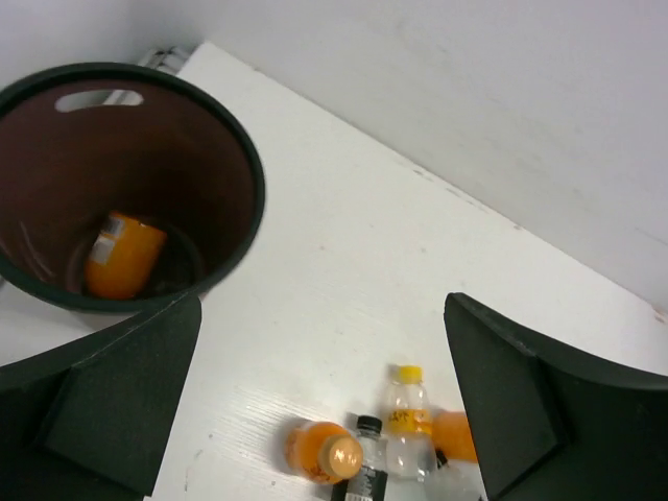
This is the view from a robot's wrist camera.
Prompt: which one closer to camera, the spot at 282,356 or the spot at 120,68? Return JSON.
Response: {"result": "spot at 120,68"}

Prompt: What is the distance between the camera and the bin located at 253,188 (cm)? A rough figure will do. Return JSON.
Response: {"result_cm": 32}

Prompt: Estimate the distance from the camera to the spot at 143,82. (Unit: cm) A rough figure will do. Return JSON.
Response: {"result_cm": 32}

Prompt: Estimate how far from the lens the spot at 350,341 is. (Unit: cm) A rough figure will do. Return JSON.
Response: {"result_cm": 57}

Prompt: The spot at 213,133 and the spot at 588,90: how much farther off is the second one (cm)? A rough figure will do. Return JSON.
Response: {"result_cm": 18}

Prompt: Estimate the camera's range to the spot at 71,27. (Unit: cm) A rough figure will do. Return JSON.
Response: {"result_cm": 53}

